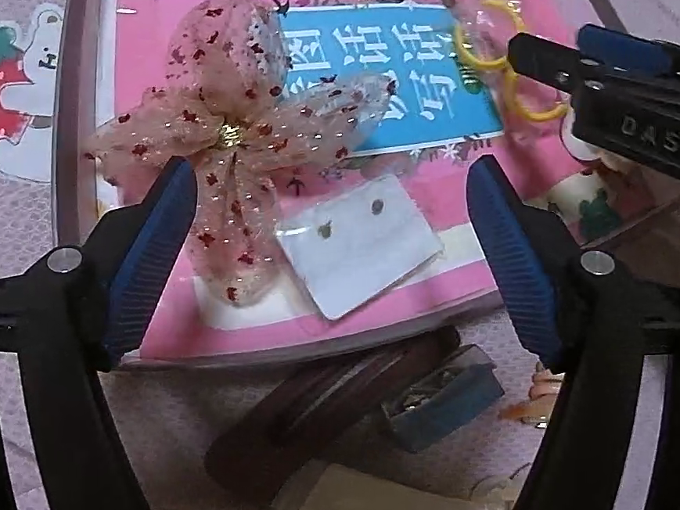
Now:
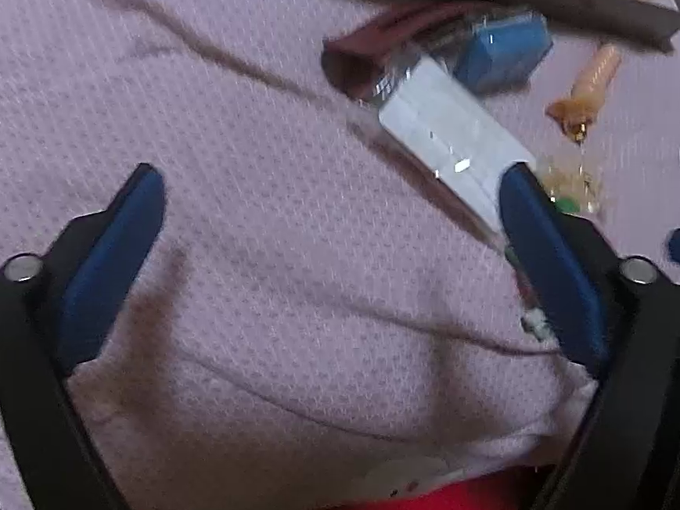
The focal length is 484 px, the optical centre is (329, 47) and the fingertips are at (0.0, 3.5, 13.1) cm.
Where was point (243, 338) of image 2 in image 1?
out of view
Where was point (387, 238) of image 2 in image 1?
out of view
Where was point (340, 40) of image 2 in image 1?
[221, 445]
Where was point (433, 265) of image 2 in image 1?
out of view
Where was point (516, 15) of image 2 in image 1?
[454, 374]
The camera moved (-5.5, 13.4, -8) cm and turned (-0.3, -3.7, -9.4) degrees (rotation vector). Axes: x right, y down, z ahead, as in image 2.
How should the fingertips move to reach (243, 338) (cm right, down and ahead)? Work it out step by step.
Same point in image 1: out of view, so can't triangulate
Estimated depth ≈ 13.5 cm
Right of the camera ≈ -2.8 cm
Down from the camera ≈ 9.5 cm
From the fingertips = (right, down, depth) - fingertips = (-2.8, 9.5, 13.5) - (0.0, 3.5, 13.1) = (-2.8, 6.0, 0.4) cm
Between the fingers? no
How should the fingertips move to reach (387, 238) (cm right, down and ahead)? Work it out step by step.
Same point in image 1: out of view, so can't triangulate
Estimated depth ≈ 16.9 cm
Right of the camera ≈ 2.2 cm
Down from the camera ≈ 7.1 cm
From the fingertips = (right, down, depth) - fingertips = (2.2, 7.1, 16.9) - (0.0, 3.5, 13.1) = (2.2, 3.6, 3.8) cm
Between the fingers? no
